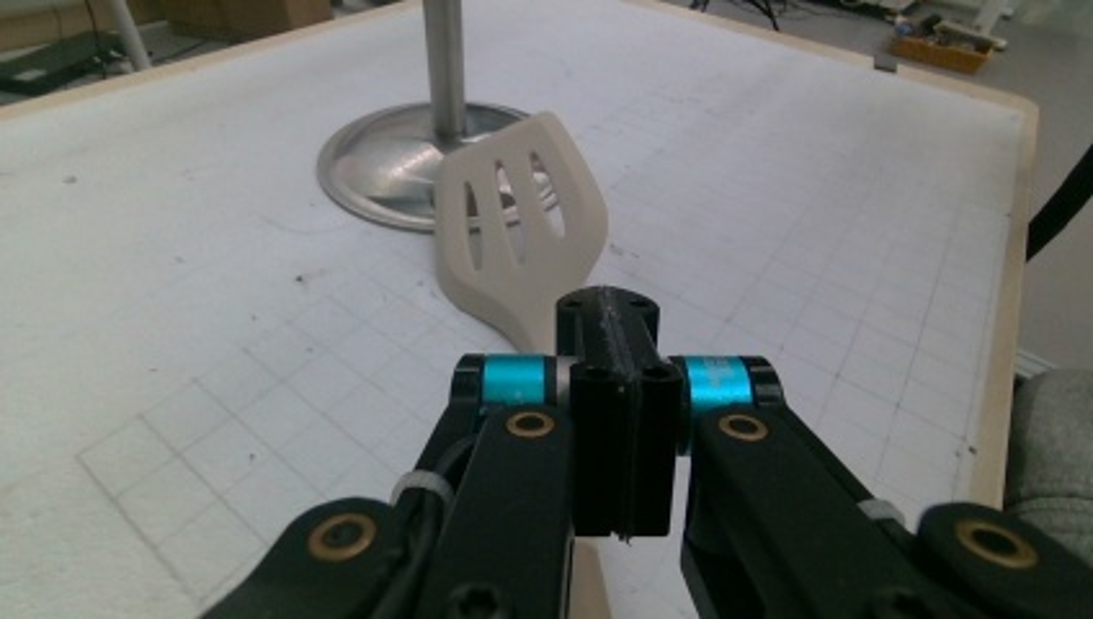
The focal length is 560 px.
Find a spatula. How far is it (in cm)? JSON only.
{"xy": [511, 266], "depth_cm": 23.9}
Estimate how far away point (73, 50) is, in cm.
183.7
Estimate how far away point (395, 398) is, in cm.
20.3
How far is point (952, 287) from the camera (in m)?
0.27
